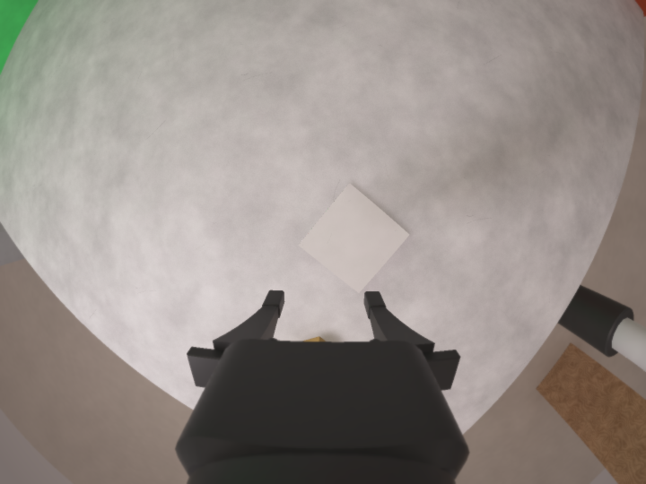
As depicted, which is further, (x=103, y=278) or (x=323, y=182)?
(x=103, y=278)

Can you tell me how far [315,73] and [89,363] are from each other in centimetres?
185.5

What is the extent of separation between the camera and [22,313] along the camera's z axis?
113.6 centimetres

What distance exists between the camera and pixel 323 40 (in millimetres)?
234

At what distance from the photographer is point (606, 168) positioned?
240 mm

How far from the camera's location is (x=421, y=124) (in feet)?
0.808

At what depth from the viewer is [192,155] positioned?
0.846 feet

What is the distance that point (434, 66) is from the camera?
235mm

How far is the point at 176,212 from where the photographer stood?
0.268 m

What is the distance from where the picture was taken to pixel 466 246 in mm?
265

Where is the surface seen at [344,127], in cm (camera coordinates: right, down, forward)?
(2.1, -10.7, 25.0)

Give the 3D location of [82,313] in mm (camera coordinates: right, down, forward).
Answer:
(-347, 103, 298)

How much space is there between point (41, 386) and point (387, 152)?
2.856m

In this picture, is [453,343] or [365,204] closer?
[365,204]

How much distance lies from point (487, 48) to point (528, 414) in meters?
1.819

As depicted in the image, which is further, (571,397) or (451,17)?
(571,397)

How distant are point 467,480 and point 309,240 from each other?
6.896 ft
